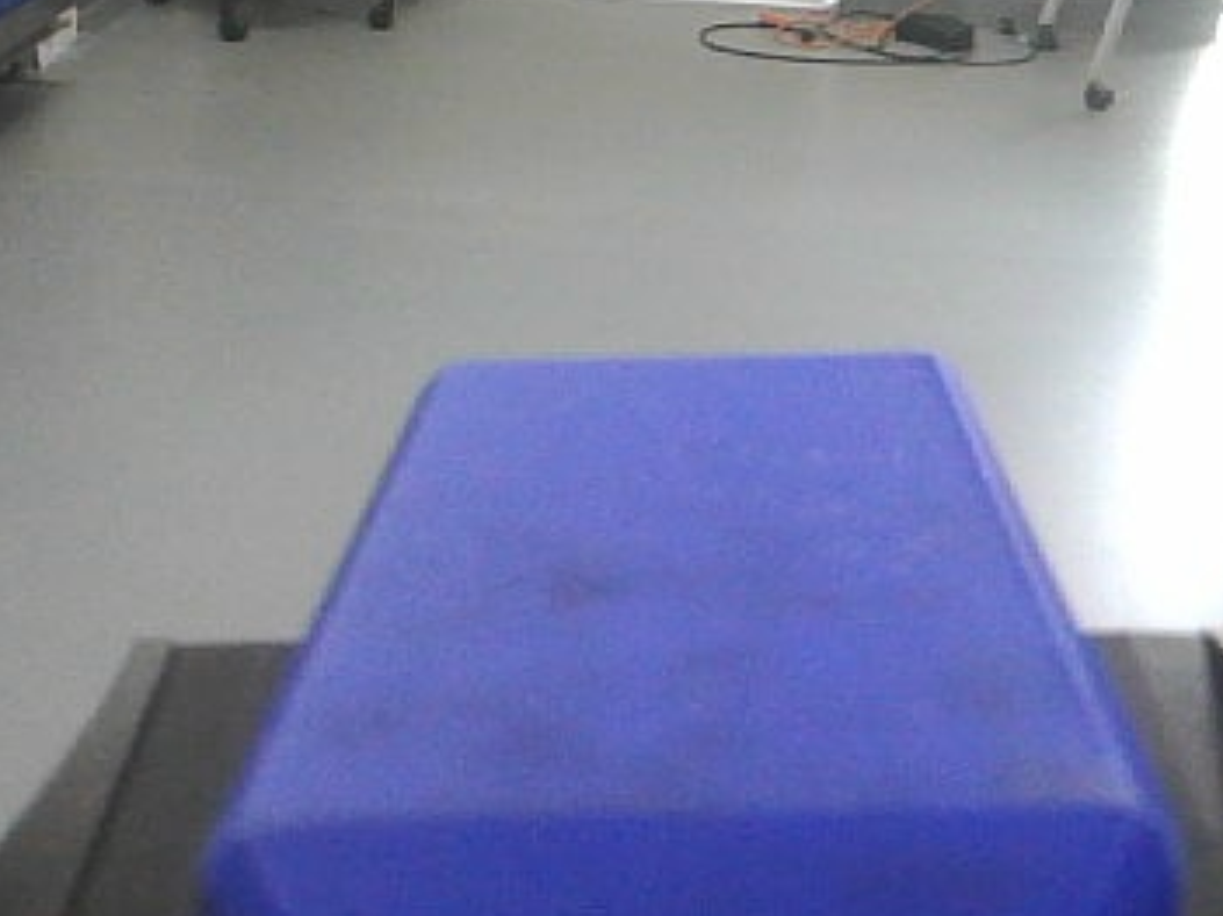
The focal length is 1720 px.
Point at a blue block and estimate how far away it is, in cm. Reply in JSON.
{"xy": [691, 517], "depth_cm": 10.0}
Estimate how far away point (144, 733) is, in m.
0.10
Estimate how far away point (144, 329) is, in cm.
236.8
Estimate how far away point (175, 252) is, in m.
2.62
